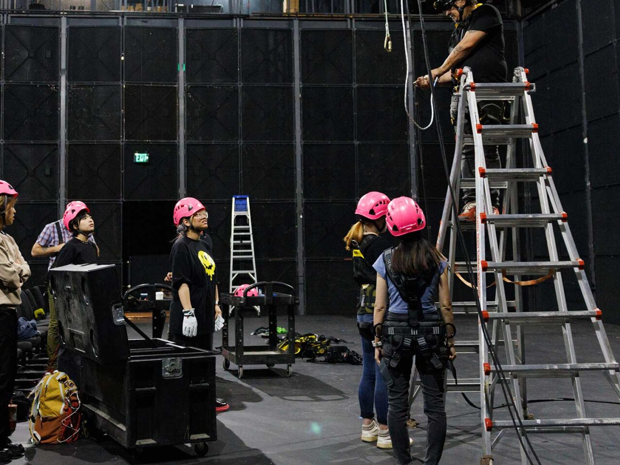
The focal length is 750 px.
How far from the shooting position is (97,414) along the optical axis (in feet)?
18.7

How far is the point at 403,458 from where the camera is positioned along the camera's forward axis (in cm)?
463

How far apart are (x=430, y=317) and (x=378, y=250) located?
1067mm

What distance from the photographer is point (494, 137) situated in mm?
5592

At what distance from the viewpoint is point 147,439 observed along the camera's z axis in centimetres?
513

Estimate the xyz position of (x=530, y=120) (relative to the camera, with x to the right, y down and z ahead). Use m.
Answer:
(1.50, -0.78, 5.39)

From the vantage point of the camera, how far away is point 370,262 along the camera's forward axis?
5.63 meters

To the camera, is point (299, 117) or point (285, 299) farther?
point (299, 117)

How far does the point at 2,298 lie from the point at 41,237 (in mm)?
3457

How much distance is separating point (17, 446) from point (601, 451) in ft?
13.2

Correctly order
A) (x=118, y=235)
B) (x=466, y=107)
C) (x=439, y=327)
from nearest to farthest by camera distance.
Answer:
1. (x=439, y=327)
2. (x=466, y=107)
3. (x=118, y=235)

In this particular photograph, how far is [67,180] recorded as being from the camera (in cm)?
1470

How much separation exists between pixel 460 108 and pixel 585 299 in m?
1.46

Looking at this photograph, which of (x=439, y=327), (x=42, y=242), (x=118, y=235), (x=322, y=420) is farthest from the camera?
(x=118, y=235)

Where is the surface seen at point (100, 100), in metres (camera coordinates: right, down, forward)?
(-4.32, -2.72, 15.02)

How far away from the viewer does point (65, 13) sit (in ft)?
48.5

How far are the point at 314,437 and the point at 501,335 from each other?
64.0 inches

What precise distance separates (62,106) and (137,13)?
253cm

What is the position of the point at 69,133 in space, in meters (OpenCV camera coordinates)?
(-4.91, -2.02, 14.82)

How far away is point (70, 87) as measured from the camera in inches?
586

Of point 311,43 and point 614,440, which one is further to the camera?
point 311,43

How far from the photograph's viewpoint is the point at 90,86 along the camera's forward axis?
1497 centimetres

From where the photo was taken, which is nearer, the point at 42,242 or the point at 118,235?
the point at 42,242
